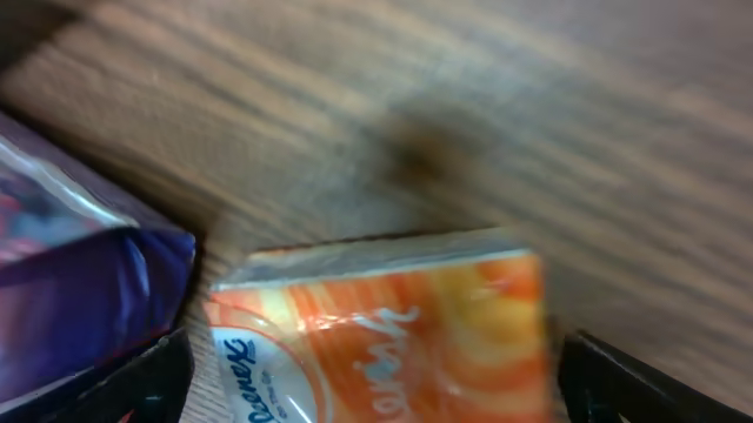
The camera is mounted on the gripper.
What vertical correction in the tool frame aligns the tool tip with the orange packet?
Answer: 0.013 m up
